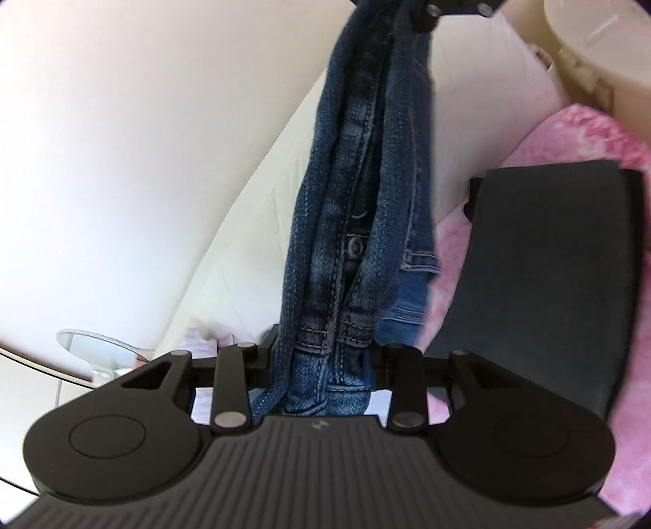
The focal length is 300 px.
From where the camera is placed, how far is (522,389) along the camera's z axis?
6.3cm

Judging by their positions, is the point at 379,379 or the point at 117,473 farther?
the point at 379,379

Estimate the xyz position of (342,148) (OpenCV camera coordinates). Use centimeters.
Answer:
(0.7, -4.5, 10.6)

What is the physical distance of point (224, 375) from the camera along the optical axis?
0.280ft

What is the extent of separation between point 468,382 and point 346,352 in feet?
0.169

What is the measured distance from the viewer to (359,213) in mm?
111

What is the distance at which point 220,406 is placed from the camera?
6.7cm

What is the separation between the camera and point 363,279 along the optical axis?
11.2 centimetres

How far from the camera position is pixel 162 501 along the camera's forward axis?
0.113 feet

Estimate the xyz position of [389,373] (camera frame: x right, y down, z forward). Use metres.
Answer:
(0.024, 0.038, 0.103)

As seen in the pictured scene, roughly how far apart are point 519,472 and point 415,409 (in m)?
0.032

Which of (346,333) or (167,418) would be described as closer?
(167,418)

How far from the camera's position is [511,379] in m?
0.072

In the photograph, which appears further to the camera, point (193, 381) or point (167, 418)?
point (193, 381)

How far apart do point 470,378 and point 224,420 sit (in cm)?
6.9

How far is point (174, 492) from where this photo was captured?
37mm

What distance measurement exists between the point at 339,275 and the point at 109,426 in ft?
0.296
